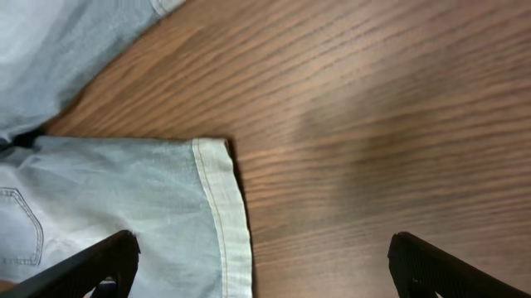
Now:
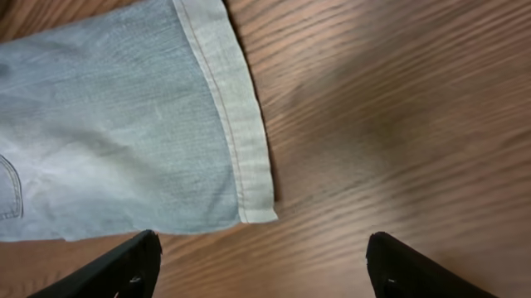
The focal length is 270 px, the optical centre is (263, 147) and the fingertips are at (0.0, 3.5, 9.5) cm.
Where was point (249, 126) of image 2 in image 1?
[239, 246]
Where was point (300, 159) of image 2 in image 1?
[278, 278]
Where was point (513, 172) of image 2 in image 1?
out of view
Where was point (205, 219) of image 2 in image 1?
out of view
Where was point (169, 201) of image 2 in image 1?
[167, 288]
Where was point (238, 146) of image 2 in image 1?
[228, 259]
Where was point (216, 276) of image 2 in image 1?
out of view
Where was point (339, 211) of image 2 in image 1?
out of view
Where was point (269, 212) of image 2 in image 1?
out of view
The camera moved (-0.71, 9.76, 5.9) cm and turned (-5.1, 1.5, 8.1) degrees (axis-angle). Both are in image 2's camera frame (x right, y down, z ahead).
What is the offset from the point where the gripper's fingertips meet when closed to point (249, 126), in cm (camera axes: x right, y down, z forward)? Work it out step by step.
Match in image 1: (239, 246)
Lens distortion: small
Without the rotation = (239, 246) rotated by (5.1, -1.5, -8.1) degrees = (245, 223)
Shift in y = 223 - 126 = 97 px
Pixels from centre = 223 - 147 = 76 px
Depth = (focal length * move down - pixels from centre * move ahead) / shift = (270 * 9.76 - 76 * 5.9) / 97 = (2635.2 - 448.4) / 97 = 2186.8 / 97 = 22.5 cm
Right of the camera = (x - centre x) * depth / focal length = (249 - 263) * 22.5 / 270 = -1.2 cm
Down from the camera = (y - centre y) * depth / focal length = (126 - 147) * 22.5 / 270 = -1.8 cm
Offset = (right, down, depth) - fingertips = (-1.2, -1.8, 22.5) - (0.0, 3.5, 9.5) = (-1.2, -5.3, 13.0) cm
Between the fingers? no
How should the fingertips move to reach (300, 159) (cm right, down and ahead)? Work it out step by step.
Match in image 1: (278, 278)
Lens distortion: small
Without the rotation = (278, 278) rotated by (5.1, -1.5, -8.1) degrees = (286, 247)
Shift in y = 247 - 159 = 88 px
Pixels from centre = 247 - 147 = 100 px
Depth = (focal length * move down - pixels from centre * move ahead) / shift = (270 * 9.76 - 100 * 5.9) / 88 = (2635.2 - 590) / 88 = 2045.2 / 88 = 23.2 cm
Right of the camera = (x - centre x) * depth / focal length = (300 - 263) * 23.2 / 270 = 3.2 cm
Down from the camera = (y - centre y) * depth / focal length = (159 - 147) * 23.2 / 270 = 1.0 cm
Offset = (right, down, depth) - fingertips = (3.2, 1.0, 23.2) - (0.0, 3.5, 9.5) = (3.2, -2.5, 13.7) cm
Between the fingers? no
